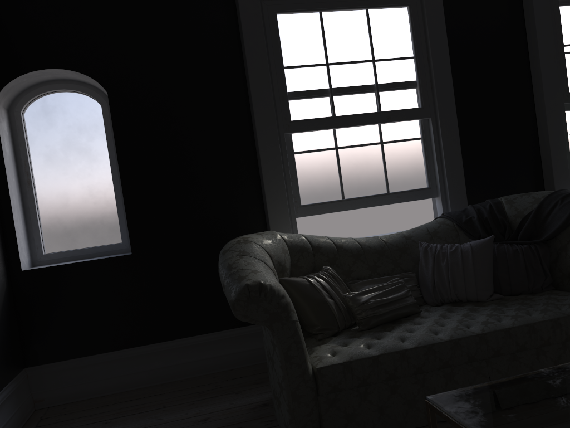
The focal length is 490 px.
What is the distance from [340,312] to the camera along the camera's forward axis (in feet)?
10.5

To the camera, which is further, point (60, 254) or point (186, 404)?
point (60, 254)

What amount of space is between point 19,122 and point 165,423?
8.89 feet

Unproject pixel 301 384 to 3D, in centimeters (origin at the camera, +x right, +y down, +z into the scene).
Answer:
(9, 84, 260)

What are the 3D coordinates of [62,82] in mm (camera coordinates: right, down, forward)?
(-1882, -1190, 4165)

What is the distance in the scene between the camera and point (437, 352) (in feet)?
9.09

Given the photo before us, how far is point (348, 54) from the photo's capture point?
4.30 m

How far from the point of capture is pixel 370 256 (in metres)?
3.72

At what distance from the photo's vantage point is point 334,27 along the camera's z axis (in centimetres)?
427

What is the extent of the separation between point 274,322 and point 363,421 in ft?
2.39

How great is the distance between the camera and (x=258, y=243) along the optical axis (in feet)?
10.6

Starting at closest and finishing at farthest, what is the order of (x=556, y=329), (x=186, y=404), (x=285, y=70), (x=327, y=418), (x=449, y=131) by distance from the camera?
(x=327, y=418), (x=556, y=329), (x=186, y=404), (x=285, y=70), (x=449, y=131)

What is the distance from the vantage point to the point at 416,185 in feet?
14.8

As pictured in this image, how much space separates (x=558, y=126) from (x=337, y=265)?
8.98ft

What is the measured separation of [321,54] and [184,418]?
121 inches

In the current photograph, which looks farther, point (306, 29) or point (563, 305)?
point (306, 29)

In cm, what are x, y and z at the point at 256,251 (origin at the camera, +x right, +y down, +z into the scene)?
(-18, 17, 309)

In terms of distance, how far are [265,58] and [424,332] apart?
2.52 metres

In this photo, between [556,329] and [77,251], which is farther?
[77,251]

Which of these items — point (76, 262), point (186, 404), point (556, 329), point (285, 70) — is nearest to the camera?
point (556, 329)

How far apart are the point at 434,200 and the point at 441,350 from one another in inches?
94.1

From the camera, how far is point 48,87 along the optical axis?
4138 mm

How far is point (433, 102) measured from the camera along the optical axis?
4.46m
